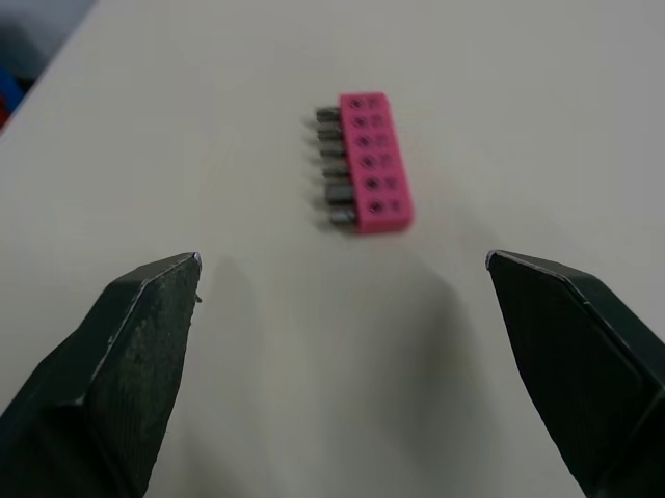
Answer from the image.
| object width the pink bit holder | 26 mm |
